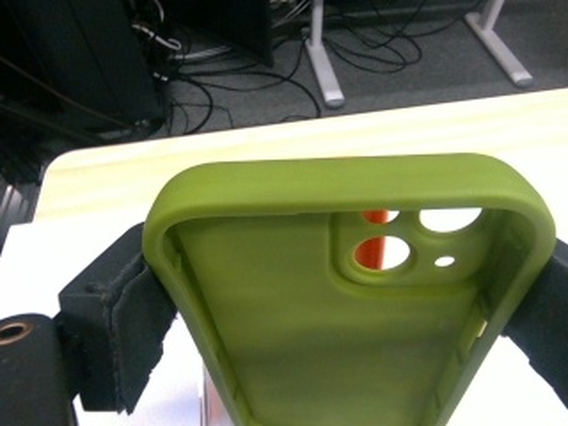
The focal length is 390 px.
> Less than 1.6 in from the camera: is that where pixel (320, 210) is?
Nope
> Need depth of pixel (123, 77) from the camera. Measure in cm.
110.9 cm
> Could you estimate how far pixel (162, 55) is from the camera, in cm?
129.9 cm
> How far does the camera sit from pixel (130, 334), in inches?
2.8 in
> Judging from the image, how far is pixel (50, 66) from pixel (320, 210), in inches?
47.5 in
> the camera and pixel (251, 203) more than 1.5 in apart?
Yep
